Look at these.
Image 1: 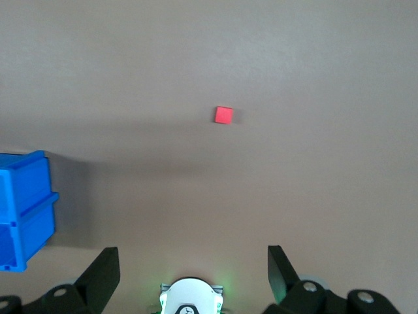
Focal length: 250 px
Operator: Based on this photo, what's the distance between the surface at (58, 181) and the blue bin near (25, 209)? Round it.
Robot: 5in
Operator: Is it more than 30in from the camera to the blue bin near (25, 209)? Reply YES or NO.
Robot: NO
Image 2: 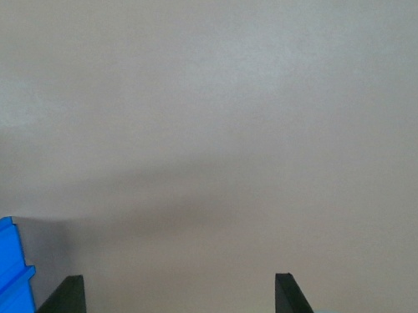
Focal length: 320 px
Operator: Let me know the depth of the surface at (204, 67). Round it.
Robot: 24in
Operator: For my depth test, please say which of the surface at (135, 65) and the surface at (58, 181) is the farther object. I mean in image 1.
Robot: the surface at (58, 181)
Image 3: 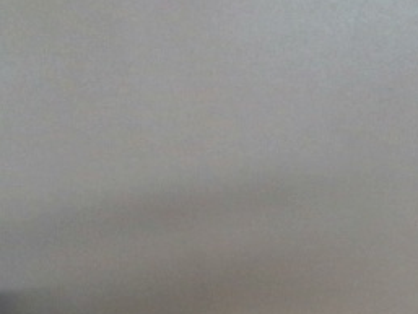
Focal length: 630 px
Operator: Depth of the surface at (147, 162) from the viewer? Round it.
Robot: 26in
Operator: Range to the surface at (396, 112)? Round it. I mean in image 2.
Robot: 24in
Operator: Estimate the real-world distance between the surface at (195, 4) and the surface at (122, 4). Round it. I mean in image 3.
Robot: 3in
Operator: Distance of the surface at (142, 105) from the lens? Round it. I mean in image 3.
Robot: 26in
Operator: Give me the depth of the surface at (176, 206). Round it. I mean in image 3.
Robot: 26in
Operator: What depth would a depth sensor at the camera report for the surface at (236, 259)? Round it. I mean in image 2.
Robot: 27in
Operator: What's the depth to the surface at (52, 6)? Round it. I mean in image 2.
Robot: 24in
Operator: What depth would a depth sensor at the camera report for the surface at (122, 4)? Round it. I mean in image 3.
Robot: 25in
